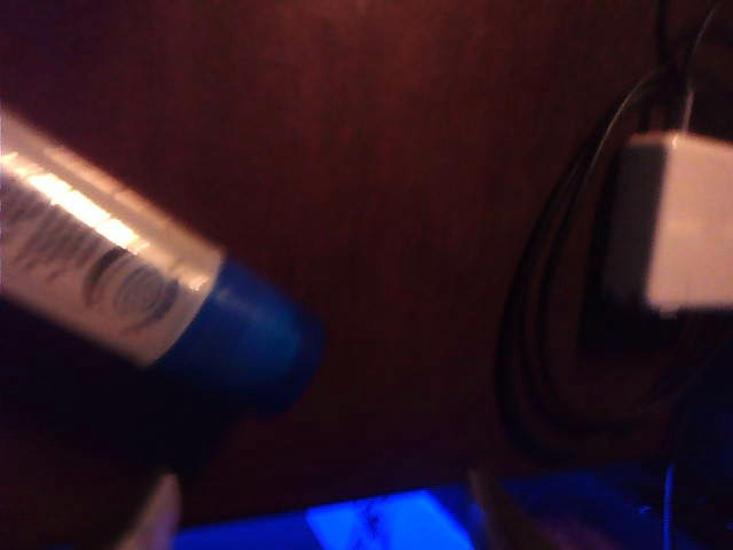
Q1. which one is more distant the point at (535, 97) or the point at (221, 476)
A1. point at (535, 97)

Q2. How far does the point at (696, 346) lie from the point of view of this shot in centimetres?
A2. 29.1

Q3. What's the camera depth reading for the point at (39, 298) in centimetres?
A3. 12.5

